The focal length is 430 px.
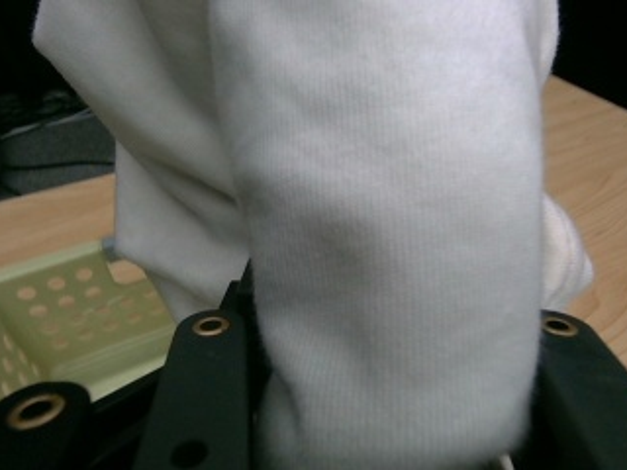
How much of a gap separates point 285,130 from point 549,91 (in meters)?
0.678

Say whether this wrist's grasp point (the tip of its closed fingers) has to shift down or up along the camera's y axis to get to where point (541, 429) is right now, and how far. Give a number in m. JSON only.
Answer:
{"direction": "down", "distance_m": 0.022}

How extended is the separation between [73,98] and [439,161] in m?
2.201

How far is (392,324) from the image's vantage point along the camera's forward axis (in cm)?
5.7

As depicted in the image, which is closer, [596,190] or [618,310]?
[618,310]

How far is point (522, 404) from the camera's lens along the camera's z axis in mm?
62

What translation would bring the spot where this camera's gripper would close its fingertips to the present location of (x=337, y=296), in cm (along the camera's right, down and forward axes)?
(-0.7, 0.1, -5.4)

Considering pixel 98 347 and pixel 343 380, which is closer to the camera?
pixel 343 380

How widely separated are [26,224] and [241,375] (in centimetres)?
39.7

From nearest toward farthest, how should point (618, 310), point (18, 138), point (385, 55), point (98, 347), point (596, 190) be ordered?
1. point (385, 55)
2. point (98, 347)
3. point (618, 310)
4. point (596, 190)
5. point (18, 138)

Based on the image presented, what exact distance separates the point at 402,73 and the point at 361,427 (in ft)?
0.160

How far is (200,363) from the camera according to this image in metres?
0.067

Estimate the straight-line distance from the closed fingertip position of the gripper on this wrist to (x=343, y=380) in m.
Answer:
0.054

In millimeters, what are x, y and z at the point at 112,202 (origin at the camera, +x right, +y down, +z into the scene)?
(-189, -30, 401)

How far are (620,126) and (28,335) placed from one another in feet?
2.189

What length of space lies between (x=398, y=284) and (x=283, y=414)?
0.097ft

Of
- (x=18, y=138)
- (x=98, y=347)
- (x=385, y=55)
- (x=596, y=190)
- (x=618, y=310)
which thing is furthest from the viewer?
(x=18, y=138)

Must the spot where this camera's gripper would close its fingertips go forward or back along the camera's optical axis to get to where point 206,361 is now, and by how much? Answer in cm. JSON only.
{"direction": "back", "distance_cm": 4.6}

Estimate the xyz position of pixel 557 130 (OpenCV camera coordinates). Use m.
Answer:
(0.307, -0.132, 0.529)

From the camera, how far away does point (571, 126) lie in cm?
53.6

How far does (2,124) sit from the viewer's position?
5.635 ft

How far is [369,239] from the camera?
5.5cm

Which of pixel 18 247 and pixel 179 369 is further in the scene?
pixel 18 247

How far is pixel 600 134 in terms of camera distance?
1.720 ft

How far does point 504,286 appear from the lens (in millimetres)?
57

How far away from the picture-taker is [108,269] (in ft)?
0.843

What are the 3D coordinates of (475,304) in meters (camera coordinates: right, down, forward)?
(0.021, 0.009, 0.056)
